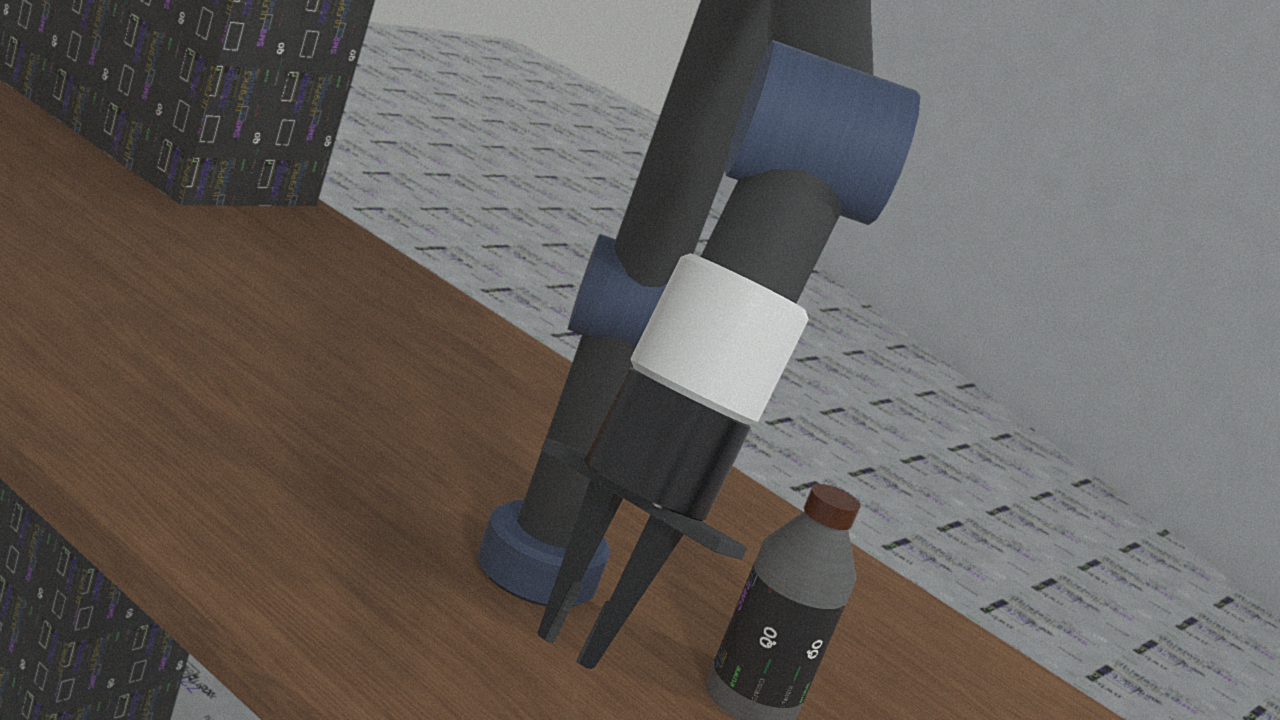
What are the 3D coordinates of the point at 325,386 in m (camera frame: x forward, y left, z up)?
(1.212, 0.228, -0.019)

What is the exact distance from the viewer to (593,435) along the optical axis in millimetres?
998

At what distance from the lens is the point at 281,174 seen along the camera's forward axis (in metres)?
1.53

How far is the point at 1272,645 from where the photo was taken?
3.53m

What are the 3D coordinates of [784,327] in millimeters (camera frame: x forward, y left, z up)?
(688, -59, 13)

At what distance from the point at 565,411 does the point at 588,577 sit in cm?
10.6

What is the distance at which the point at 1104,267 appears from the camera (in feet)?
13.85

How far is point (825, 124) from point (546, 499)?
0.41 meters

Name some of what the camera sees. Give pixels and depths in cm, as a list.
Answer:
- bottle [787,611]: 95.3 cm

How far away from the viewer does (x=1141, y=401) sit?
4081 millimetres

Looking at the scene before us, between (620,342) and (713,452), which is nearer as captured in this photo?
(713,452)

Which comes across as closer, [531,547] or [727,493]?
[531,547]

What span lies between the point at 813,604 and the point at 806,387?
3121 mm

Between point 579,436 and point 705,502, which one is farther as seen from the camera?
point 579,436

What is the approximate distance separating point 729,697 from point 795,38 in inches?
16.73

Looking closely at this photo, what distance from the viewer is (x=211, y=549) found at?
3.133 feet

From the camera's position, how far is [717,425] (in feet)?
2.25

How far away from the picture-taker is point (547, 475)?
1013 millimetres
